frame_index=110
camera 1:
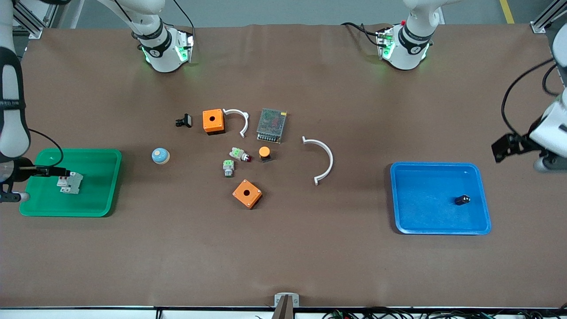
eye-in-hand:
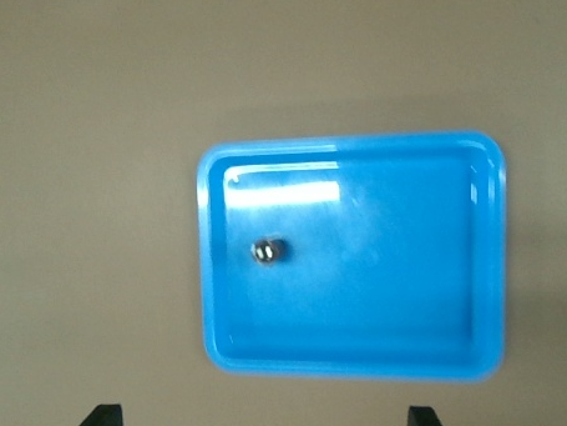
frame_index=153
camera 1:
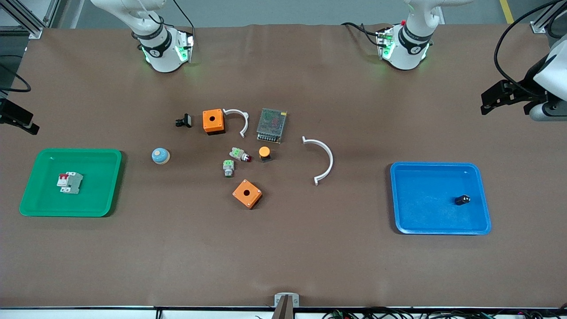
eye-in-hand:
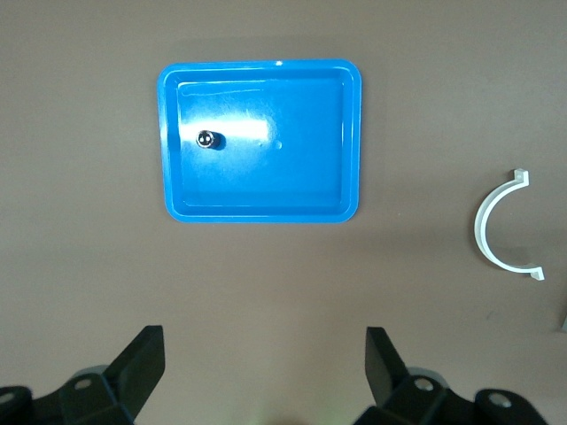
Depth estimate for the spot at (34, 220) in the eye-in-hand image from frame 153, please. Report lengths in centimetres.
That's 64.7 cm.

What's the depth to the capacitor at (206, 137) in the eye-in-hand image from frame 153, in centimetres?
56.1 cm or so.

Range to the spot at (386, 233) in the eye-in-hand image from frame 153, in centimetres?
61.5 cm or so.

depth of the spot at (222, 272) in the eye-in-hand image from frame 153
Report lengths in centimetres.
Approximately 64.7 cm.

